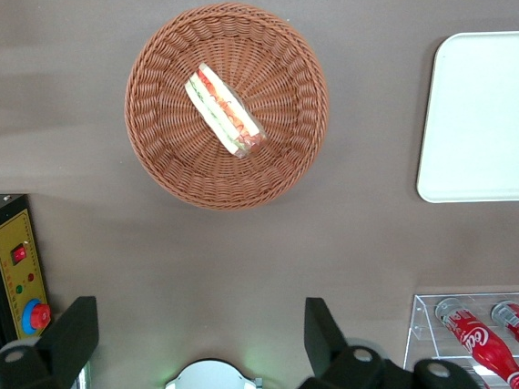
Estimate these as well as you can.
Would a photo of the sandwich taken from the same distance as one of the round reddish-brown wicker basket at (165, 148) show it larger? No.
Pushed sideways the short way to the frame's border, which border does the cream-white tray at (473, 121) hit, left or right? Right.
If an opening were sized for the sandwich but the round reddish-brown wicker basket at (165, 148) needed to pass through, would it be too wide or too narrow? Too narrow.
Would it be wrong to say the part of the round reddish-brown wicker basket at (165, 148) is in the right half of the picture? Yes.
